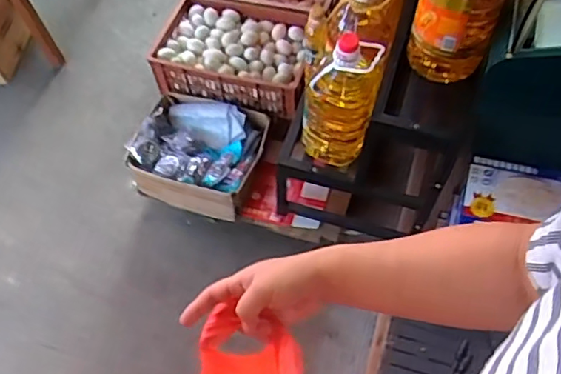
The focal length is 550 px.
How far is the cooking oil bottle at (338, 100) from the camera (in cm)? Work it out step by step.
Edges: (357, 34), (320, 164)
True size: about 30.6 cm
Apparent size = sqrt((357 - 320)^2 + (164 - 34)^2) = 135 px
Distance from the camera = focal length * true size / apparent size = 550 * 30.6 / 135 = 124.7 cm
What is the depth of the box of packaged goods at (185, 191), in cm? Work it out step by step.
Edges: (131, 179), (269, 123)
True size: about 44.6 cm
Apparent size = sqrt((269 - 131)^2 + (179 - 123)^2) = 149 px
Distance from the camera = focal length * true size / apparent size = 550 * 44.6 / 149 = 164.6 cm
